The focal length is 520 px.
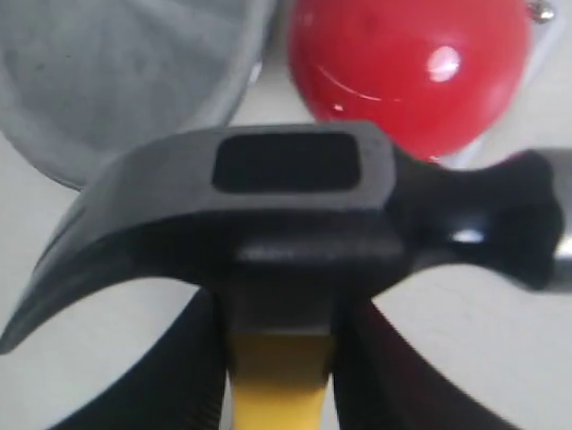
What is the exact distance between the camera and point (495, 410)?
0.24 m

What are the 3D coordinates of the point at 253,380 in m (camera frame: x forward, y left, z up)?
(0.107, 0.007, -0.033)

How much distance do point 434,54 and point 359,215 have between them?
0.12 m

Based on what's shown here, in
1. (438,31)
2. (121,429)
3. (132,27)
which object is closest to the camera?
(121,429)

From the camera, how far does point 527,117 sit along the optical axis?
22.2 cm

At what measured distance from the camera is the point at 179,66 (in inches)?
11.93

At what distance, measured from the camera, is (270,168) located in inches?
3.15

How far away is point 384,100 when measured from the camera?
0.18 meters

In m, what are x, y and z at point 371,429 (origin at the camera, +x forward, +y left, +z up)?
(0.084, -0.013, -0.033)

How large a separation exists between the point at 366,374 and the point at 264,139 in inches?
1.64

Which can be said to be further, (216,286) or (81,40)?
(81,40)

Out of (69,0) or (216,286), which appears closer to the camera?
(216,286)

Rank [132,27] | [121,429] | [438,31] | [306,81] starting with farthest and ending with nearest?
[132,27] → [306,81] → [438,31] → [121,429]

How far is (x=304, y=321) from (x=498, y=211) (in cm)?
3.6

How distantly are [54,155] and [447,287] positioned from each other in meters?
0.26

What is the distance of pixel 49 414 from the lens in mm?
404

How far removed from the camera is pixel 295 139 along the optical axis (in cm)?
8.4

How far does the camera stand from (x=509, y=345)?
0.772 ft

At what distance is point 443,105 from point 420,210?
0.382 feet

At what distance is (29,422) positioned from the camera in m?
0.42

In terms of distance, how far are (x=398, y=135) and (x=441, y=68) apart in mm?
28

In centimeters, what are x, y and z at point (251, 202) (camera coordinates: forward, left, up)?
(7.6, 0.5, 0.2)
